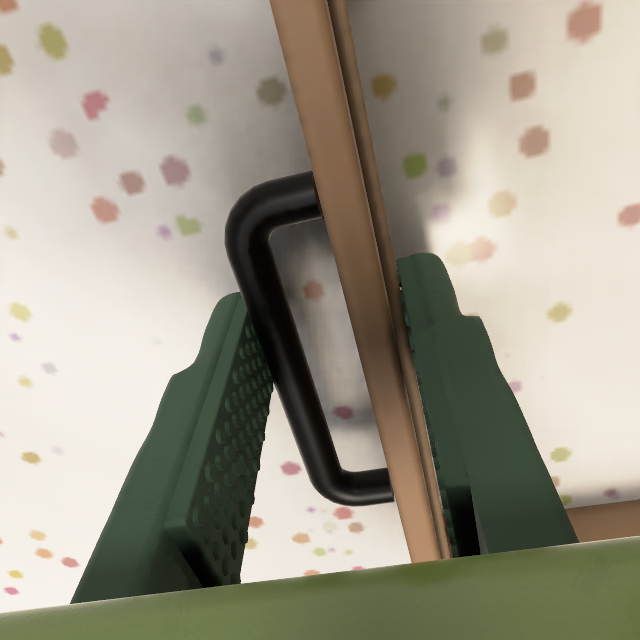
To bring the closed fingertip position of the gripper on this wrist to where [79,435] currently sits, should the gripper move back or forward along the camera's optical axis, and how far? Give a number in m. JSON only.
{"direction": "forward", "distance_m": 0.033}

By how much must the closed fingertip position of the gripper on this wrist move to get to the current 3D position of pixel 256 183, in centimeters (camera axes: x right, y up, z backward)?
(-2.0, 2.5, 1.5)

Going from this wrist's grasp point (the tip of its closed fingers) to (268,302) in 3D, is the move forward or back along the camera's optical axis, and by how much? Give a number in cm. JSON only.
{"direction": "back", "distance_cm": 2.9}

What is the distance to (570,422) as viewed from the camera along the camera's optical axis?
168mm

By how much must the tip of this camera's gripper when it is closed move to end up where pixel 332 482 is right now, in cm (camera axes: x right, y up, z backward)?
(0.0, -5.5, -0.1)

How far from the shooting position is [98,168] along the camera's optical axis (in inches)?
5.12

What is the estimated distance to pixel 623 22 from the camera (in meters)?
0.11

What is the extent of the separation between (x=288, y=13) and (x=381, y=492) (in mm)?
121

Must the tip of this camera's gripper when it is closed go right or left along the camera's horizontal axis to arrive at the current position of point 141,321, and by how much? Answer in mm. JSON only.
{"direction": "left", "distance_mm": 57}

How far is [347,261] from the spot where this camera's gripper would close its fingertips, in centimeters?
5.0

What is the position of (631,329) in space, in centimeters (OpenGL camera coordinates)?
(9.0, -0.3, -14.9)

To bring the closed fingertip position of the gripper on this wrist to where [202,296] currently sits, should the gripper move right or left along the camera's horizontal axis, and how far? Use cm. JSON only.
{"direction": "left", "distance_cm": 3.8}

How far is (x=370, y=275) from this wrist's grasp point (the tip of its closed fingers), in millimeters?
49

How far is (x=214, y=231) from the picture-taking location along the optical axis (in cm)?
13.8

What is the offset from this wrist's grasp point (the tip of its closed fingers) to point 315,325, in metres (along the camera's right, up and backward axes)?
(-0.005, -0.011, -0.006)

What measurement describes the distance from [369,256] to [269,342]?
0.04m

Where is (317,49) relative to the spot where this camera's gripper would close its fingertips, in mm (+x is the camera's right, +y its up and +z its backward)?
(-4, 32, 68)

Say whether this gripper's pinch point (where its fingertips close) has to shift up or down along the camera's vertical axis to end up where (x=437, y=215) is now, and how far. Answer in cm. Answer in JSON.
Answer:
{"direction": "up", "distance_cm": 1.8}

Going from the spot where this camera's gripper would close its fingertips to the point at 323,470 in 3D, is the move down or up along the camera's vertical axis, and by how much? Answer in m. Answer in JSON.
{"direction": "down", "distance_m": 0.051}

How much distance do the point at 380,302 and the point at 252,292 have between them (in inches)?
1.21
